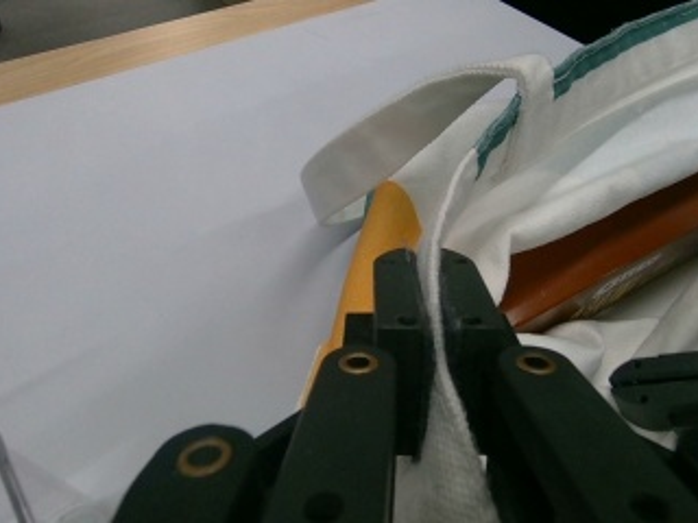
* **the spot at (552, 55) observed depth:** 392 millimeters
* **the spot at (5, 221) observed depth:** 254 millimeters
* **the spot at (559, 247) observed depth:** 195 millimeters
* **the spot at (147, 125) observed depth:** 308 millimeters
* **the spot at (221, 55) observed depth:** 365 millimeters
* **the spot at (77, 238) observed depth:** 249 millimeters
